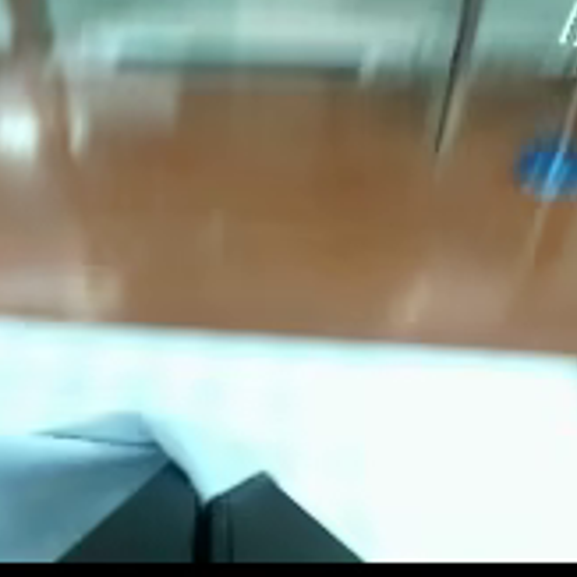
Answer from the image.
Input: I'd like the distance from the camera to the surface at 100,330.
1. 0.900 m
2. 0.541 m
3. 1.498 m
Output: 1.
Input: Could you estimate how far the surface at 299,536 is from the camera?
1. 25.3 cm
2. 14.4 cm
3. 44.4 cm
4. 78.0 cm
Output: 2.
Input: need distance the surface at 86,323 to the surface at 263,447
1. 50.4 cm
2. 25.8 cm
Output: 2.
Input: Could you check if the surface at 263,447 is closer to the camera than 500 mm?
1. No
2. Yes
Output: 1.
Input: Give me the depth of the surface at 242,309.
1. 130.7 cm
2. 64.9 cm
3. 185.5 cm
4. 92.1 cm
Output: 4.
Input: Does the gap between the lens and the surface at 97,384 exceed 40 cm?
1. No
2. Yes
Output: 2.
